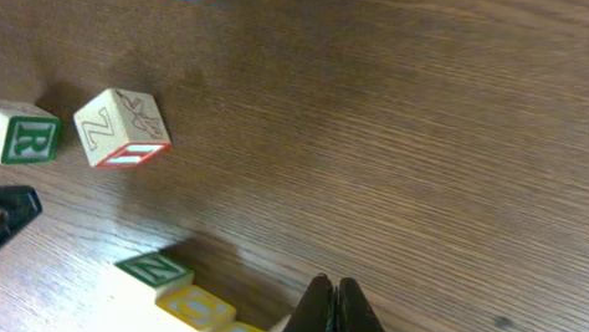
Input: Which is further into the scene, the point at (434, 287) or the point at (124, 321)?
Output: point at (124, 321)
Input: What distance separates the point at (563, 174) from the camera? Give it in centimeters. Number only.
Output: 14.7
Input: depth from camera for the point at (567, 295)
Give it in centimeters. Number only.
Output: 14.8
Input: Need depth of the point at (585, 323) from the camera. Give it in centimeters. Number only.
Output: 14.6
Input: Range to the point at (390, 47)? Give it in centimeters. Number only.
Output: 17.4
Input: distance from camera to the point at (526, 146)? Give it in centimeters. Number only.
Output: 15.2
